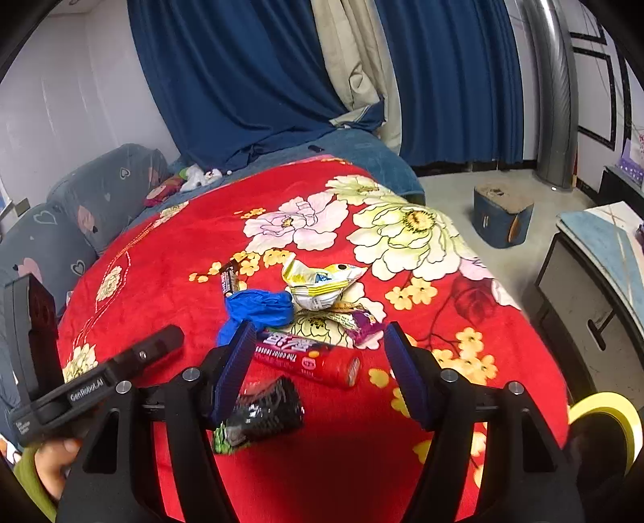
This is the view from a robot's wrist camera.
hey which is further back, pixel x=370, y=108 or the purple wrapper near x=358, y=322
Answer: Pixel x=370, y=108
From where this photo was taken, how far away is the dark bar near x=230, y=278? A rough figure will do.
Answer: 291 mm
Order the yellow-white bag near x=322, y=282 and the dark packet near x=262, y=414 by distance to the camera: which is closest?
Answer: The dark packet
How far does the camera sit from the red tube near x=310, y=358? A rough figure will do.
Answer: 173 mm
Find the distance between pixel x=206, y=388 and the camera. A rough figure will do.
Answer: 70 mm
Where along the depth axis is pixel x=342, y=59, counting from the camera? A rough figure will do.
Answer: 1068 mm
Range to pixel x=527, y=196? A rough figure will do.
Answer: 872 mm
